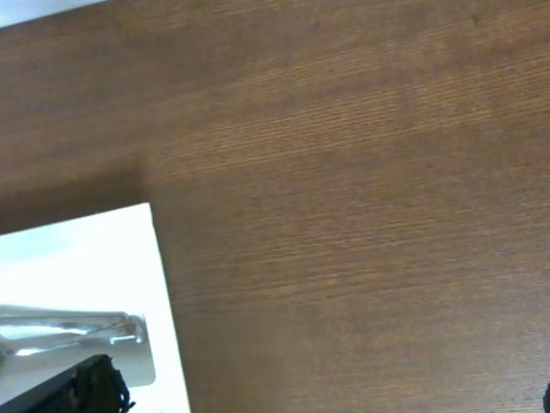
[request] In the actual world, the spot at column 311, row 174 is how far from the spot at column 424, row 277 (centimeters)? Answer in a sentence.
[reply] The distance from the spot at column 311, row 174 to the spot at column 424, row 277 is 11 cm.
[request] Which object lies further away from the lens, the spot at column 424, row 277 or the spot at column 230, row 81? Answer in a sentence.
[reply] Comparing the spot at column 424, row 277 with the spot at column 230, row 81, the object at greater depth is the spot at column 230, row 81.
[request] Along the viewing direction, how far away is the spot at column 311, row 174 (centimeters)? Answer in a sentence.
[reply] The distance from the camera to the spot at column 311, row 174 is 32 cm.
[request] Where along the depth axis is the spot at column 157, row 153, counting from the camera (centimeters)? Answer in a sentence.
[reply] The spot at column 157, row 153 has a depth from the camera of 36 cm.
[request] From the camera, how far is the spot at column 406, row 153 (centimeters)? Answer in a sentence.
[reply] The distance between the lens and the spot at column 406, row 153 is 30 cm.
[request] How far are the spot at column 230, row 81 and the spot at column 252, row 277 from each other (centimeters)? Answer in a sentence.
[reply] The spot at column 230, row 81 and the spot at column 252, row 277 sit about 15 cm from each other.
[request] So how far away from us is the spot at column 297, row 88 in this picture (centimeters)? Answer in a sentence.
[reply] From the lens, the spot at column 297, row 88 is about 33 cm away.
